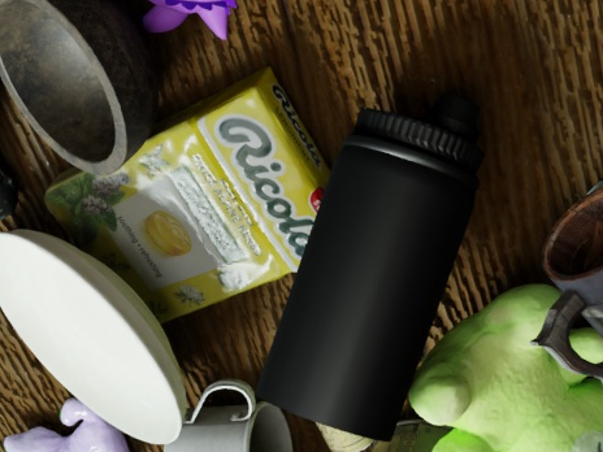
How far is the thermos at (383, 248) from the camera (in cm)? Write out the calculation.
Opposite edges: (442, 97), (329, 432)
True size across the line of sight ≈ 20.8 cm
Apparent size = sqrt((442 - 329)^2 + (432 - 97)^2) = 354 px
Focal length ≈ 1190 px
Depth = focal length * true size / apparent size = 1190 * 20.8 / 354 = 69.9 cm
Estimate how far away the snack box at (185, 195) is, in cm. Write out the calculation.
Opposite edges: (73, 243), (300, 121)
True size across the line of sight ≈ 16.6 cm
Apparent size = sqrt((300 - 73)^2 + (243 - 121)^2) = 258 px
Depth = focal length * true size / apparent size = 1190 * 16.6 / 258 = 76.6 cm
